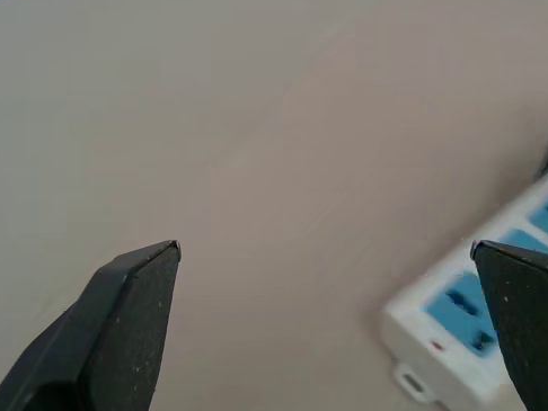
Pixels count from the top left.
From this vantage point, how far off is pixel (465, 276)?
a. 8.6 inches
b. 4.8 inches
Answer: a
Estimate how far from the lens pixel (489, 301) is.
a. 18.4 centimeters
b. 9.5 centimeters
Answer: b
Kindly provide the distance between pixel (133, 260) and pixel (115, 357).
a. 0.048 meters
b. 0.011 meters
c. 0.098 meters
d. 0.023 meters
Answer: d
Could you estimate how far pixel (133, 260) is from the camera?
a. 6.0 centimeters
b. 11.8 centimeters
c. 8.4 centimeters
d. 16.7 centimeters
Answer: c
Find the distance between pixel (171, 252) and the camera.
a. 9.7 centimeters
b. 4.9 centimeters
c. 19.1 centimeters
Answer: a
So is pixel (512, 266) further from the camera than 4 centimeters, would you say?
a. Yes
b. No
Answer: a
